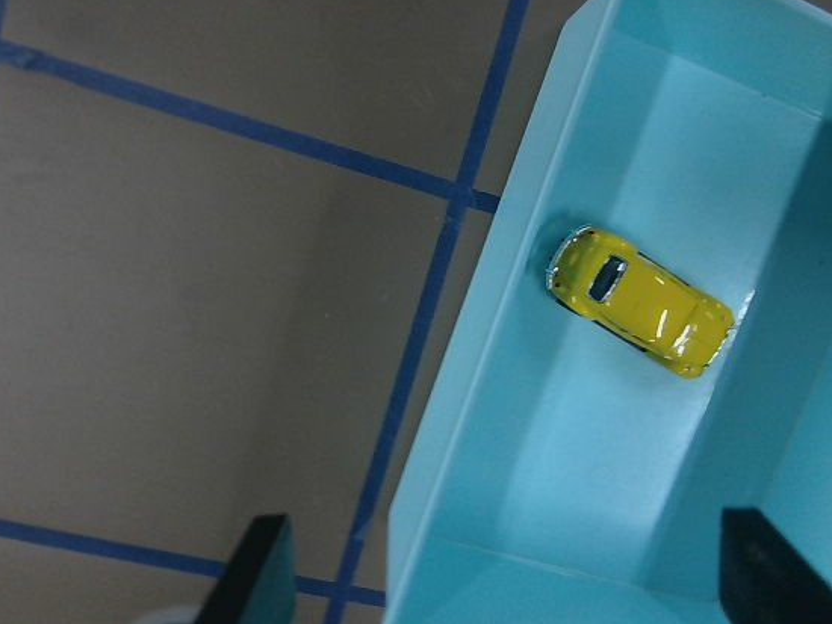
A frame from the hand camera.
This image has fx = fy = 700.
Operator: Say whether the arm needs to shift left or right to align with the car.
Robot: Right.
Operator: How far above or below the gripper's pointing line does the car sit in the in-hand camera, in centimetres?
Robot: 3.5cm up.
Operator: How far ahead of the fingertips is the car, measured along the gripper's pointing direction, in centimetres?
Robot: Roughly 20.6cm.
